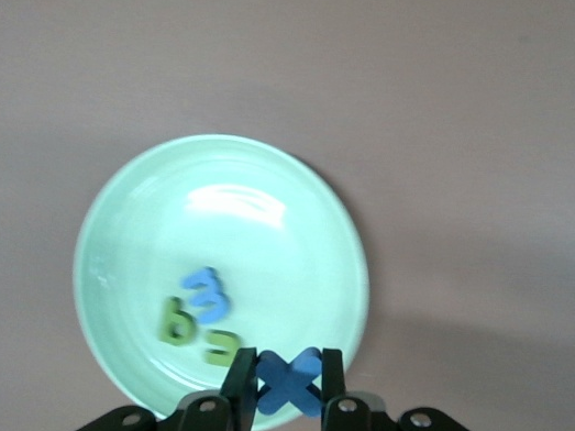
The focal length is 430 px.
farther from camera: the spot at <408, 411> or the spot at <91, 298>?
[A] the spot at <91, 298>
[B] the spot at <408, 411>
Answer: A
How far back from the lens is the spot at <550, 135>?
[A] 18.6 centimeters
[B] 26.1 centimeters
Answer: B
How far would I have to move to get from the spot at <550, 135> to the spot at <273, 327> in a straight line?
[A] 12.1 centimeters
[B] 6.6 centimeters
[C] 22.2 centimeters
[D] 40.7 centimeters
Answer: C
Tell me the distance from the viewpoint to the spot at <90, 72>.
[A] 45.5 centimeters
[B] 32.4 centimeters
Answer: B
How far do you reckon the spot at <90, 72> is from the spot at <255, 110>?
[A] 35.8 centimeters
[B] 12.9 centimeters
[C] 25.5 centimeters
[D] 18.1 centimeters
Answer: B
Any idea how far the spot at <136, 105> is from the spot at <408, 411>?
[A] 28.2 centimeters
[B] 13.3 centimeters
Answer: A
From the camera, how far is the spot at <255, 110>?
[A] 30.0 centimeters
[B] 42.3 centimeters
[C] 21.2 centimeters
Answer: A
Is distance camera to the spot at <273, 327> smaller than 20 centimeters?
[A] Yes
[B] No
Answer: B
